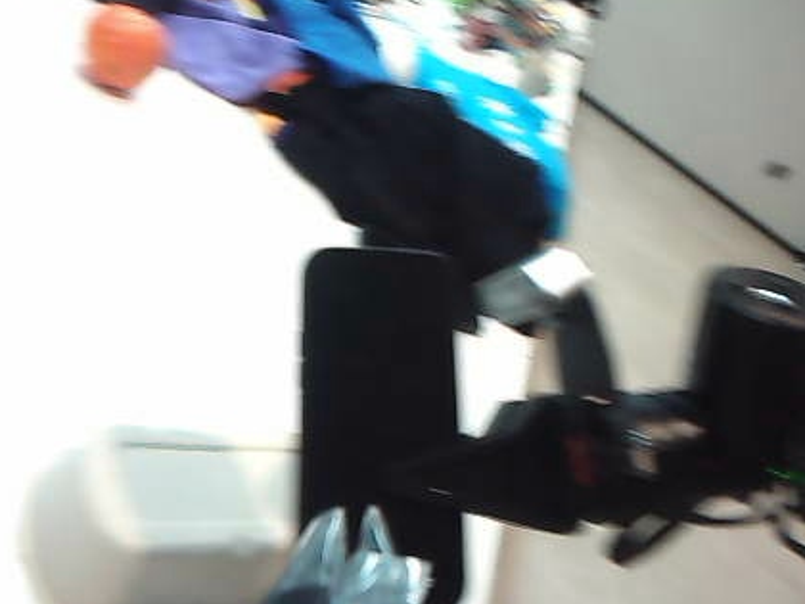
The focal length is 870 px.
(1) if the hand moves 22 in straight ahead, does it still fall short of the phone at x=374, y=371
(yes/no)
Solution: No
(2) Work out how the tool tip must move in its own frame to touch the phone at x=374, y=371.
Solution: Left 0.9 in; down 7.5 in; forward 10.0 in
